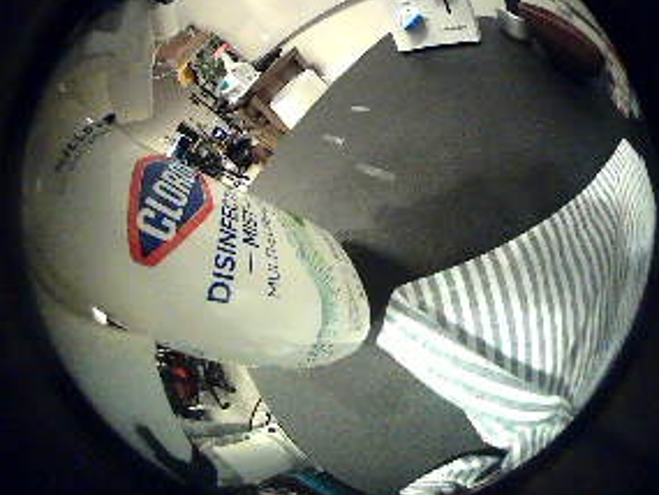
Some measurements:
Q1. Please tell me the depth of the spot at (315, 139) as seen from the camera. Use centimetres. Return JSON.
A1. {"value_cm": 24.2}

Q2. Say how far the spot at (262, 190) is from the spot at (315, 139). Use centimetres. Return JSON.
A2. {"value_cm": 13.0}

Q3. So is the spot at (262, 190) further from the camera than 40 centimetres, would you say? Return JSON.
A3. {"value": false}

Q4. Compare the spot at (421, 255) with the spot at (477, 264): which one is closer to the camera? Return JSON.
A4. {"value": "spot at (477, 264)"}

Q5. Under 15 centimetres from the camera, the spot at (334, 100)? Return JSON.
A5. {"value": false}

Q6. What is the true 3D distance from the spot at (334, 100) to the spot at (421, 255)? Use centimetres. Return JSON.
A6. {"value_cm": 31.1}

